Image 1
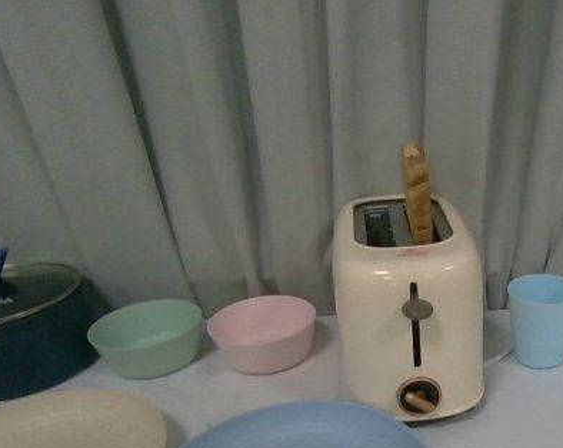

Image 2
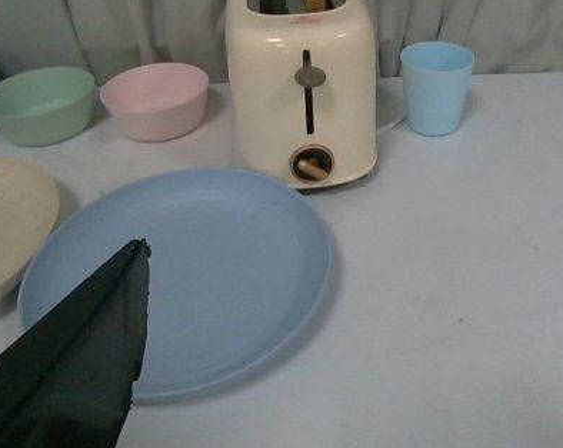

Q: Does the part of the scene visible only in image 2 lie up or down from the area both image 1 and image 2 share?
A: down
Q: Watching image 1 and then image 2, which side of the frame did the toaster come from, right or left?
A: right
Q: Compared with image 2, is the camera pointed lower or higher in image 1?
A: higher
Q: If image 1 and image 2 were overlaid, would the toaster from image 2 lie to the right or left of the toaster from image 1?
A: left
